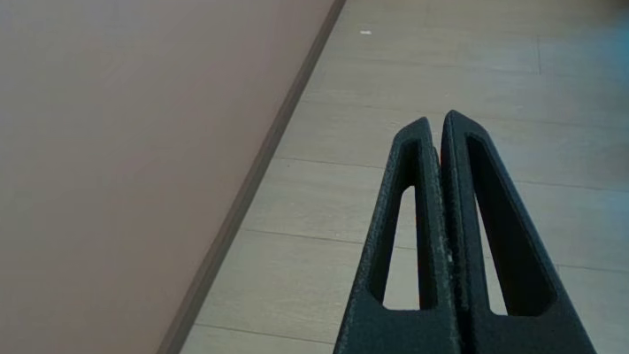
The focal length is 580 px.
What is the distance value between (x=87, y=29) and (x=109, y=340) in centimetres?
36.8

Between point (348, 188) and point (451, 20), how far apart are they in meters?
0.73

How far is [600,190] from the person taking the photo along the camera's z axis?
3.459ft

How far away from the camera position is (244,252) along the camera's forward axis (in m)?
1.03

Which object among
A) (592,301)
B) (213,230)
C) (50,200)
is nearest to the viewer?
(50,200)

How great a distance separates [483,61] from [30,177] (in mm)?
1126

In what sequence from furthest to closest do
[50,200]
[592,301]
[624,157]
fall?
[624,157] > [592,301] > [50,200]

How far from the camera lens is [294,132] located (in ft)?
4.16

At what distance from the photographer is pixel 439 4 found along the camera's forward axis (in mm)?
1669

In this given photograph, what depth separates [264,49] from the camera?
44.60 inches

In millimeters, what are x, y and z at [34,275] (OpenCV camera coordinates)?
(-273, 97, 607)

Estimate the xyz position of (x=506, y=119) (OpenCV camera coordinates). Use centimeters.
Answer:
(42.7, -12.7, 124.2)

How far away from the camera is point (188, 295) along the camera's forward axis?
3.039 ft

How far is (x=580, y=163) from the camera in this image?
1.11 meters

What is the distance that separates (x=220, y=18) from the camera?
3.097 ft

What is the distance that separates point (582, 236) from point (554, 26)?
0.78 meters

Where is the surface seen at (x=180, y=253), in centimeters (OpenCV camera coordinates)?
(-19.6, 11.4, 90.0)

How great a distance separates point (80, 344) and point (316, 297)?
0.37 metres

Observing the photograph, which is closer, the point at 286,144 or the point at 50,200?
the point at 50,200

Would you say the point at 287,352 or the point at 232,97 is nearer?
the point at 287,352

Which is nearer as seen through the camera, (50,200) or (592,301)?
(50,200)

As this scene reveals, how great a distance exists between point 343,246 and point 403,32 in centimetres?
77.2

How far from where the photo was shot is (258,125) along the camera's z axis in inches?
45.34
